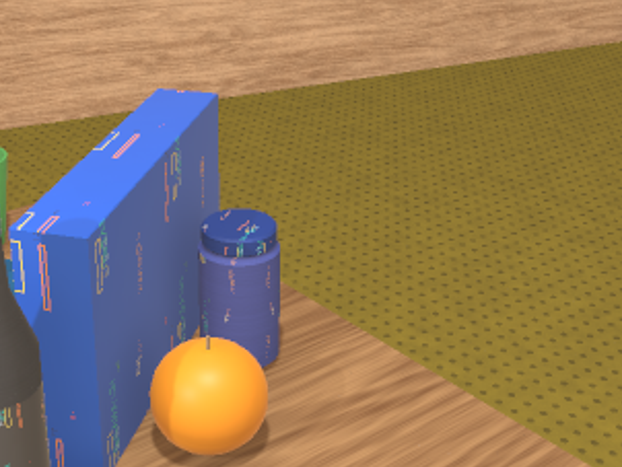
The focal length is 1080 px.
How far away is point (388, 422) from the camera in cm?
81.1

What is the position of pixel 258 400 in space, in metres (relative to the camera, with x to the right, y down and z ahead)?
(-0.036, 0.114, 0.745)

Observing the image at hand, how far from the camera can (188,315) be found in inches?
34.90

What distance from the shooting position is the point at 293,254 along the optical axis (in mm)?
2957

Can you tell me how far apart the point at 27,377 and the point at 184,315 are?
0.26m

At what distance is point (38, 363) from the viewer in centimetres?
63.0

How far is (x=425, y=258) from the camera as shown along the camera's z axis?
295.7cm

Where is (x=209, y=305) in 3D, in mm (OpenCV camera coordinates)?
(-79, 56, 838)

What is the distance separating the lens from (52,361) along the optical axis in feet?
2.29

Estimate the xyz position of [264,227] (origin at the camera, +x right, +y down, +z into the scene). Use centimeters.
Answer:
(-3.6, -0.5, 82.7)

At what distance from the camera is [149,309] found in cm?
78.4

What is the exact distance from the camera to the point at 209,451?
0.74m

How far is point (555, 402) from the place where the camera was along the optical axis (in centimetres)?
238.2

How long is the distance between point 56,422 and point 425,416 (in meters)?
0.27
